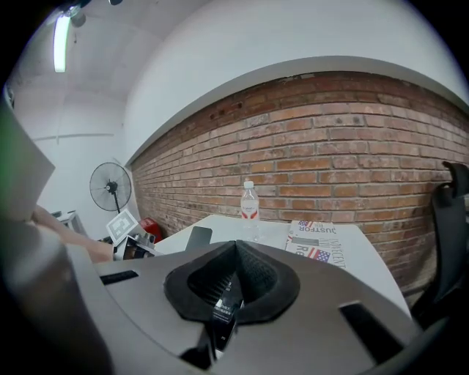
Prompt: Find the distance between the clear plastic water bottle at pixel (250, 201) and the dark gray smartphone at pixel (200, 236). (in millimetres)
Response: Looks like 190 mm.

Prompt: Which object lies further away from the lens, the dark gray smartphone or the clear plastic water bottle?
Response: The clear plastic water bottle is the more distant one.

